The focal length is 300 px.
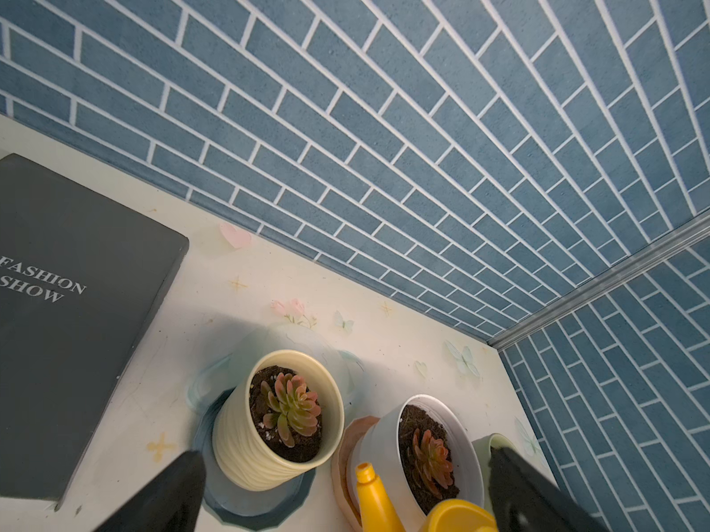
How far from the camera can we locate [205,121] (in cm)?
43.8

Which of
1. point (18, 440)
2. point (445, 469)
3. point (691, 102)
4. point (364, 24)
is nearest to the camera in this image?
point (18, 440)

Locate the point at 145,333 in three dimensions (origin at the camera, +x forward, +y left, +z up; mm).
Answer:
(324, 234, -71)

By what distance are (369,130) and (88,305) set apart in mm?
400

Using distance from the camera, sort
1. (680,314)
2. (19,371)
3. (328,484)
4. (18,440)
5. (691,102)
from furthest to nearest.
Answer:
(680,314) → (691,102) → (328,484) → (19,371) → (18,440)

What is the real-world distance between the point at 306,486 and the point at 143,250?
0.313 meters

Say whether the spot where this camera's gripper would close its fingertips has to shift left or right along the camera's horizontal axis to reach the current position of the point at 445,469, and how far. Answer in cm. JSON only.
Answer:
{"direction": "right", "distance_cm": 9.8}

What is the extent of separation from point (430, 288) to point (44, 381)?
65.5cm

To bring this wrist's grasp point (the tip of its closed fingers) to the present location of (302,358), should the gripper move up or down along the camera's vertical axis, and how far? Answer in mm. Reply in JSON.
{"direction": "down", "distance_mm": 34}

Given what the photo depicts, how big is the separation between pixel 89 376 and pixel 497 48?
0.562 metres

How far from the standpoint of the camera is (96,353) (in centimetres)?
25.7

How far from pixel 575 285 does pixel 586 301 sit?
60 mm

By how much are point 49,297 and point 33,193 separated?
122 millimetres

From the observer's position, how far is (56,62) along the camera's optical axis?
376mm

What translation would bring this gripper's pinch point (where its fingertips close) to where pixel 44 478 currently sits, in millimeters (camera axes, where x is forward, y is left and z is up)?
(104, 217, -85)

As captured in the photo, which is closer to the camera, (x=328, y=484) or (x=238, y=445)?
(x=238, y=445)

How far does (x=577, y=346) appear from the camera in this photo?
77.7 cm

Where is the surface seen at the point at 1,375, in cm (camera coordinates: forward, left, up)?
(21.1, 26.4, -7.6)

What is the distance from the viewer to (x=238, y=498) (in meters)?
0.279

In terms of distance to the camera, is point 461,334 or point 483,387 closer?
point 483,387

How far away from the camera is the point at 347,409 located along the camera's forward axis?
42.7cm

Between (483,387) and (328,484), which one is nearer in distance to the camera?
(328,484)

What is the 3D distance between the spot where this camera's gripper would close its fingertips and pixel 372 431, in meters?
0.281

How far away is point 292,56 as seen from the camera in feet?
1.292

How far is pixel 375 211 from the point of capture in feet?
1.832

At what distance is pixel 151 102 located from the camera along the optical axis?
1.366ft

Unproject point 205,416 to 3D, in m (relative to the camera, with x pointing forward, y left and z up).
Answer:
(0.307, 0.160, -0.151)
